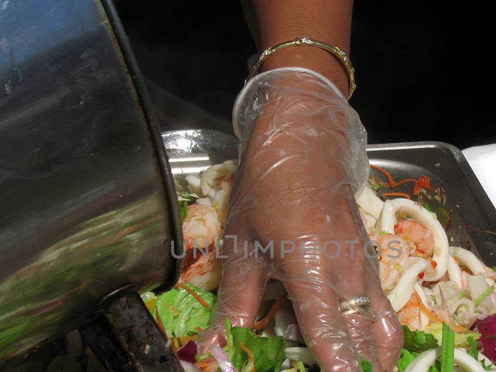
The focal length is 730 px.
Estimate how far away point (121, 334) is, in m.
0.25
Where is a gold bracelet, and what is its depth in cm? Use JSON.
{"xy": [311, 43], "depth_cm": 42.8}
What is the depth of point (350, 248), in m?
0.37
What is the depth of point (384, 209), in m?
0.44
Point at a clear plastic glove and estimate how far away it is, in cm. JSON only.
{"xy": [310, 241], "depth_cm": 35.9}
